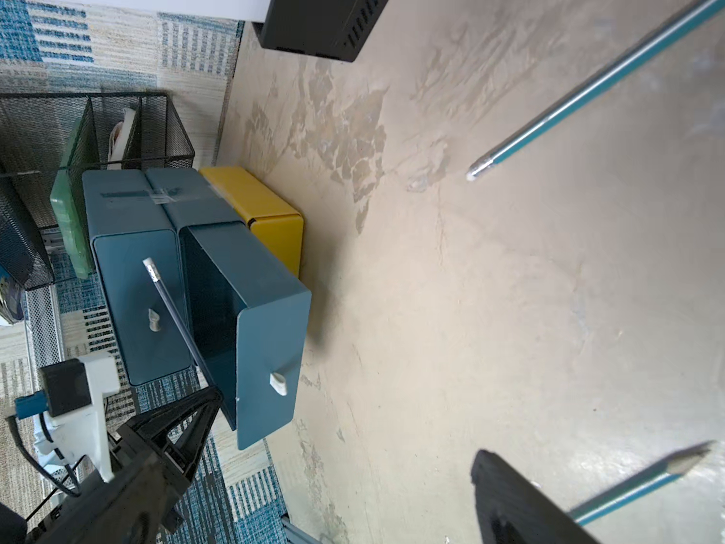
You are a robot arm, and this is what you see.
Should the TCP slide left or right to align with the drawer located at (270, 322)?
left
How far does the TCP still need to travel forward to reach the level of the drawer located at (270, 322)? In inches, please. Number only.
6.9
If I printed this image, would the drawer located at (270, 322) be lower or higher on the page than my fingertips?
higher
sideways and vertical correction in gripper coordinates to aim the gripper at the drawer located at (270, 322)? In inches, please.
left: 1.6, then down: 2.4
